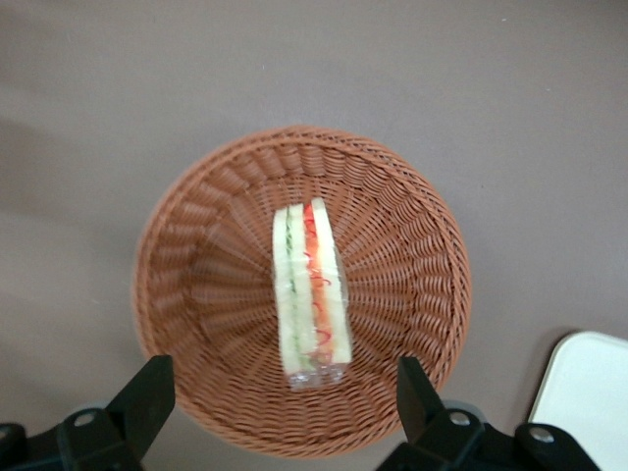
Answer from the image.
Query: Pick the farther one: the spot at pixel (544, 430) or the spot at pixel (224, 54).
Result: spot at pixel (224, 54)
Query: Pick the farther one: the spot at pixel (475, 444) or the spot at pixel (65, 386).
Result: spot at pixel (65, 386)
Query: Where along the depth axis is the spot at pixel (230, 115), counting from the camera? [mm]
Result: 366
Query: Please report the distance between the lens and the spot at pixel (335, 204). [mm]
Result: 362
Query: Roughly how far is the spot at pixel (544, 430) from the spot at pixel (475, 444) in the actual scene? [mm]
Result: 18
